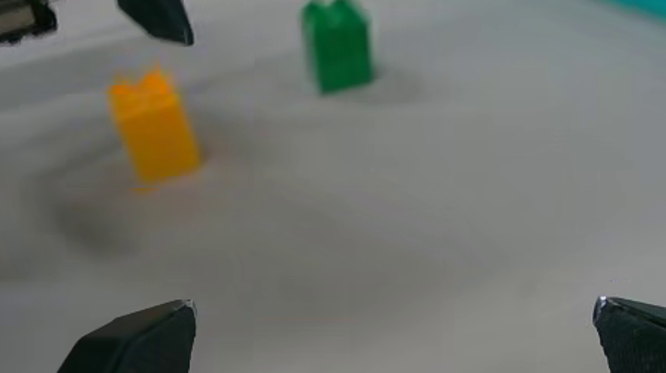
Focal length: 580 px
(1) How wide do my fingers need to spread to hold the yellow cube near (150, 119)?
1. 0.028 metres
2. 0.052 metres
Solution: 1.
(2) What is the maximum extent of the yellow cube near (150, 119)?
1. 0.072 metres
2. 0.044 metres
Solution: 2.
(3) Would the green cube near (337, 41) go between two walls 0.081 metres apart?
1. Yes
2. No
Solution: 1.
